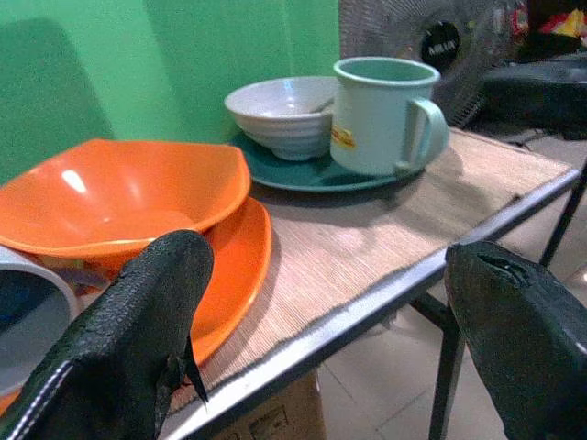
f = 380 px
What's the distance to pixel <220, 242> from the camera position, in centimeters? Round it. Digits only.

29

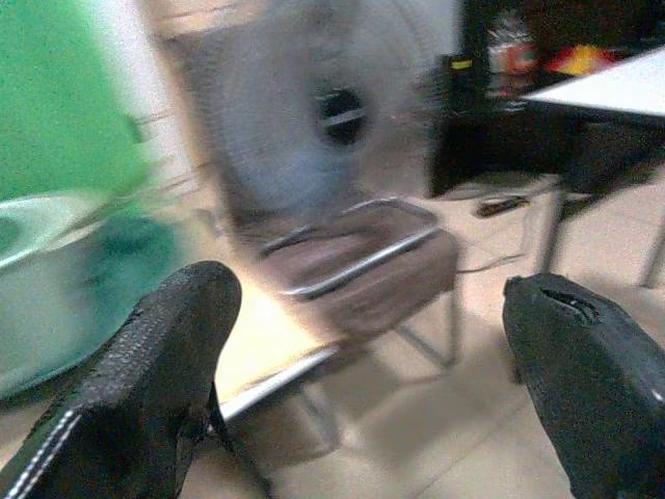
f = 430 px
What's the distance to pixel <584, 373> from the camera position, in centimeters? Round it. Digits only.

7

